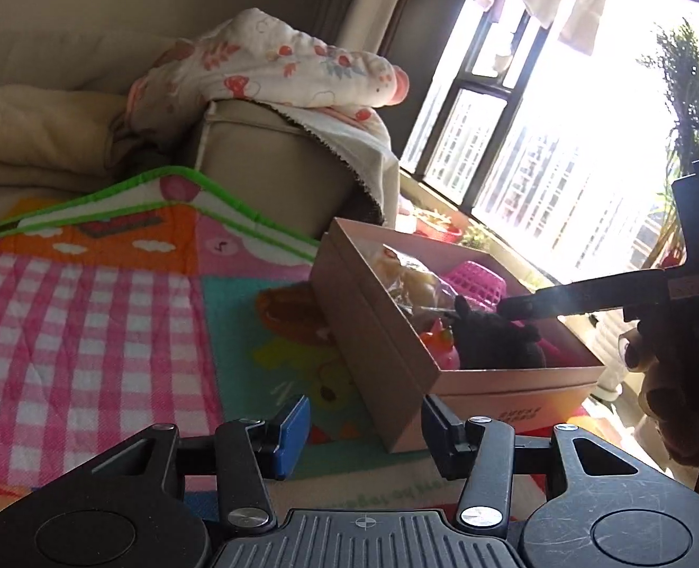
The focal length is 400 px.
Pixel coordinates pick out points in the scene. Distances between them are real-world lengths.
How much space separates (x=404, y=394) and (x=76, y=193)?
58.3 centimetres

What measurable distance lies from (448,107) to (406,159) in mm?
670

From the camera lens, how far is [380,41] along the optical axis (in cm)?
74.3

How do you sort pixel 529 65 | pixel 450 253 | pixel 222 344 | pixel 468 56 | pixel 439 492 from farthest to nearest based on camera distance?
pixel 468 56 → pixel 529 65 → pixel 450 253 → pixel 222 344 → pixel 439 492

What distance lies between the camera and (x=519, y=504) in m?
0.21

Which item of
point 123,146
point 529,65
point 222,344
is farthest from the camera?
point 529,65

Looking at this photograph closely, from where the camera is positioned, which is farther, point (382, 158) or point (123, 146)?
point (123, 146)

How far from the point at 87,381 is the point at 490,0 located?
8.481 feet

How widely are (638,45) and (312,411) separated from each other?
2.56 m

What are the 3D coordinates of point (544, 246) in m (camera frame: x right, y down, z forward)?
(1.272, -0.256, 2.365)

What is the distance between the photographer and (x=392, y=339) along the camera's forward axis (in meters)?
0.24

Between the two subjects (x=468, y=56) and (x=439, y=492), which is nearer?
(x=439, y=492)

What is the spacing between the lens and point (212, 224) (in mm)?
401

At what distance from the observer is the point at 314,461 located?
203 millimetres

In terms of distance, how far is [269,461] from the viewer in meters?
0.10

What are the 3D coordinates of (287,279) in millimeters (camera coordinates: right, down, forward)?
(-57, -5, 365)

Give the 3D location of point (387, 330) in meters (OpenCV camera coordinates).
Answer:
(0.024, 0.029, 0.244)

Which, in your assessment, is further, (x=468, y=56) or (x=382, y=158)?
(x=468, y=56)

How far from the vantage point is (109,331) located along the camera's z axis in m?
0.23

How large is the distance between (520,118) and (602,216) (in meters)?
0.95

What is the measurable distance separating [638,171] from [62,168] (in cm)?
254.4

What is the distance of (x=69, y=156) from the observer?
0.45m

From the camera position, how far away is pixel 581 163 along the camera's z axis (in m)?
2.12
